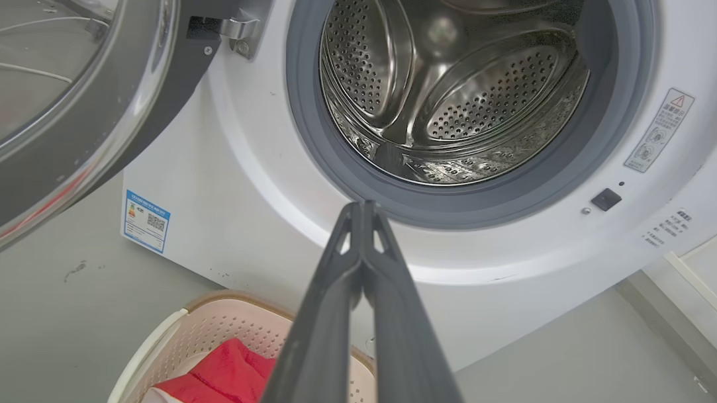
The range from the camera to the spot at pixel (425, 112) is 72.5 centimeters.
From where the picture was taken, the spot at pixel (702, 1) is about 23.1 centimeters away.
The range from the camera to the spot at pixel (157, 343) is 35.4 centimeters.
